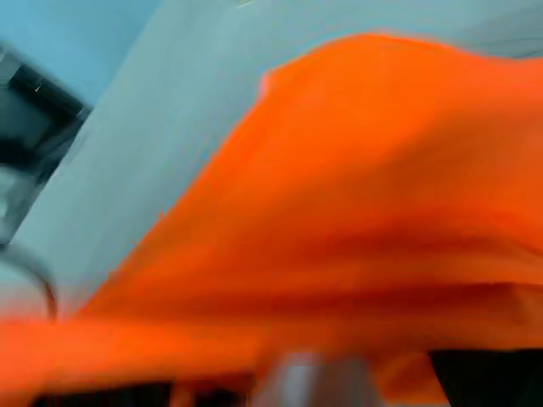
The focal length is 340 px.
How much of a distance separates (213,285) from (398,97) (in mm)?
112

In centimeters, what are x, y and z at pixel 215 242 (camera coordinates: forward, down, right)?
(15.6, 1.8, -2.4)

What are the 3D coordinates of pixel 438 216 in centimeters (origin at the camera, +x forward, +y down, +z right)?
(11.5, 0.4, 5.9)

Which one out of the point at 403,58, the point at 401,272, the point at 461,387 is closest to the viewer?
the point at 461,387

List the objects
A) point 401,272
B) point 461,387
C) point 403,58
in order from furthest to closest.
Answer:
1. point 403,58
2. point 401,272
3. point 461,387

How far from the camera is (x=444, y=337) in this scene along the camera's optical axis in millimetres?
79

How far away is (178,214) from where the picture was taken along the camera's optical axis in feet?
0.687

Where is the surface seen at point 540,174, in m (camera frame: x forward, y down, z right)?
(0.109, -0.010, 0.091)

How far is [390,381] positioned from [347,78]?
136 millimetres

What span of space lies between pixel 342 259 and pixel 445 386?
1.89 inches

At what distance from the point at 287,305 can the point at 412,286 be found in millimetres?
37

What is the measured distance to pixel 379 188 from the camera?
130 millimetres

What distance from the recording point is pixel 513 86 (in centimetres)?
12.4

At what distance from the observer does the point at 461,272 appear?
96 mm

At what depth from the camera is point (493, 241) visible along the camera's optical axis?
0.103 metres

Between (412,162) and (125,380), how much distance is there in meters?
0.121

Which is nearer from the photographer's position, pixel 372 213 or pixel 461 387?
pixel 461 387

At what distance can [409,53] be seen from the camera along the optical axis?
15.4 cm

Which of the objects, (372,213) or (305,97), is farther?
(305,97)

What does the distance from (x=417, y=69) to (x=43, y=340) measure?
185mm

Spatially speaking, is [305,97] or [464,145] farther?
[305,97]

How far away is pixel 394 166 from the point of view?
13.3 cm

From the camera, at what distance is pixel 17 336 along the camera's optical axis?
0.405 ft
